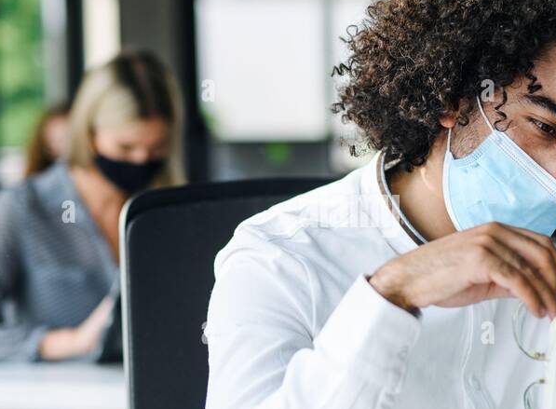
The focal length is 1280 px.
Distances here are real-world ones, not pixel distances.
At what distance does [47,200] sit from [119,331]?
546 mm

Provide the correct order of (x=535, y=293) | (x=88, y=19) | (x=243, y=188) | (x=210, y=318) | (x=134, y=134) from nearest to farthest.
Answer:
(x=535, y=293) < (x=210, y=318) < (x=243, y=188) < (x=134, y=134) < (x=88, y=19)

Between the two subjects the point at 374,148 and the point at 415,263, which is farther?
the point at 374,148

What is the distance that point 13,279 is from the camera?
3.14 m

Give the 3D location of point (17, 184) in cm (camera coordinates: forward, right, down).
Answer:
(319, -64, -5)

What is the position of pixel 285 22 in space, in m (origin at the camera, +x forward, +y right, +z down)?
(11.41, 0.07, -1.60)

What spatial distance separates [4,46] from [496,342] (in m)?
9.15

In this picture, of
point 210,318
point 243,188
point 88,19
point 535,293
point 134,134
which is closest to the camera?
point 535,293

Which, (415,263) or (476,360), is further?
(476,360)

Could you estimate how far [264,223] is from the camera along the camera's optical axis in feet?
5.31

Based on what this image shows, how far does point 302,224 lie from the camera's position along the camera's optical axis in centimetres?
160

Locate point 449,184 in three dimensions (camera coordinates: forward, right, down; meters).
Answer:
(1.62, 0.22, -0.03)

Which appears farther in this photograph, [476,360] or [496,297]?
[476,360]

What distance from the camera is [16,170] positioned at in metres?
10.4

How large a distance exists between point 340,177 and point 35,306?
1478mm

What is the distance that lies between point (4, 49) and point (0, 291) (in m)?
7.51

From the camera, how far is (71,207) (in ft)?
10.3

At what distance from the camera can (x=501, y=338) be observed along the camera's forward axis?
161 centimetres

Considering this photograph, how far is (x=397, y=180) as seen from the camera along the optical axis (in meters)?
1.70

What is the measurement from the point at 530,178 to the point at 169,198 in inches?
20.5

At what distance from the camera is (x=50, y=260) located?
3140mm

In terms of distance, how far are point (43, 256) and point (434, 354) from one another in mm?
1748

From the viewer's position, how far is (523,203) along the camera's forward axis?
159 cm
